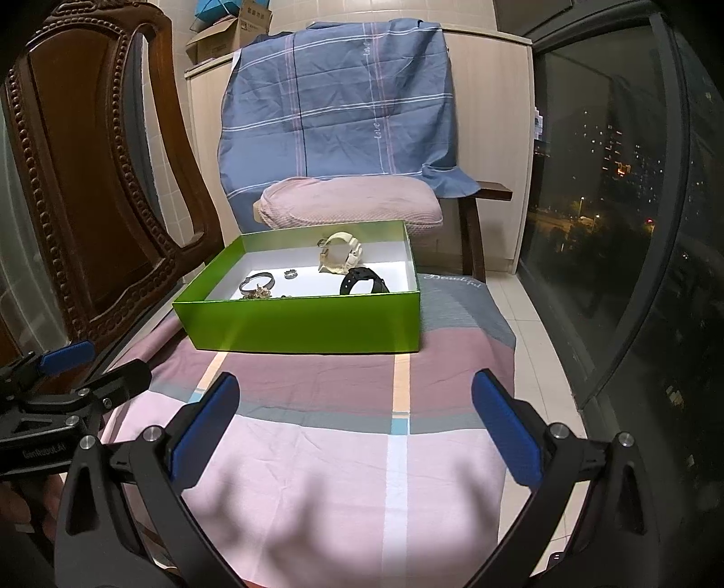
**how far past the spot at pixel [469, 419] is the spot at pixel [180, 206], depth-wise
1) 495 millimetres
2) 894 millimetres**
2)

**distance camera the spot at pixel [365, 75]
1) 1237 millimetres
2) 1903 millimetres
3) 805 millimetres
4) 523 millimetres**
3)

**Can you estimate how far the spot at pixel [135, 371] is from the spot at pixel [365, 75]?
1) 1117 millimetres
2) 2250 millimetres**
1)

